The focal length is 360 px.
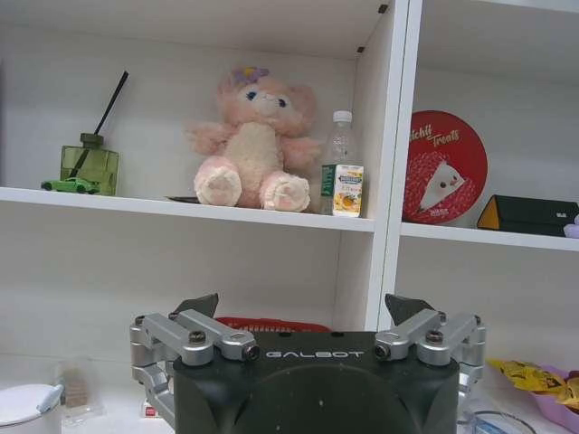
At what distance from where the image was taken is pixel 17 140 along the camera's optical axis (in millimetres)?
702

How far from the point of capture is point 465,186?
66.7 cm

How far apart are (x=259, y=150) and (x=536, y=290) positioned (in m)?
0.66

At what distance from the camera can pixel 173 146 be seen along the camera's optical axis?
71.6 centimetres

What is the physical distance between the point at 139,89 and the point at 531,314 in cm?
94.8

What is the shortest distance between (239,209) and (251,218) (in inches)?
0.85

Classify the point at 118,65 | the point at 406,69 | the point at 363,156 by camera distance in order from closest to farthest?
the point at 406,69, the point at 363,156, the point at 118,65

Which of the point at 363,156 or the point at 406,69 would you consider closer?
the point at 406,69

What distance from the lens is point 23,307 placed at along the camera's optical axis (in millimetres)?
717

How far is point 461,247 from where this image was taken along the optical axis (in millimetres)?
748

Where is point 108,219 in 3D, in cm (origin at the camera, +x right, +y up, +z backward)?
(-34.7, 0.2, -69.0)

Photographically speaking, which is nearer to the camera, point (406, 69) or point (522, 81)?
point (406, 69)

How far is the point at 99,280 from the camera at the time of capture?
71.9 cm

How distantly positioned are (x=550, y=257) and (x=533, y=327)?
0.515 ft

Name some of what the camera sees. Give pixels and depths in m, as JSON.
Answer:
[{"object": "tiny green toy car", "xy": [69, 184], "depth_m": 0.513}, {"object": "pink plush bear", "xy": [253, 142], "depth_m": 0.608}]

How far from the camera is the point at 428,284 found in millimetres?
750

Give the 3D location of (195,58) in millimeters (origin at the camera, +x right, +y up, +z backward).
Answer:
(-181, 326, -709)

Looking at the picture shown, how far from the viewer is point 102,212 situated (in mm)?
686
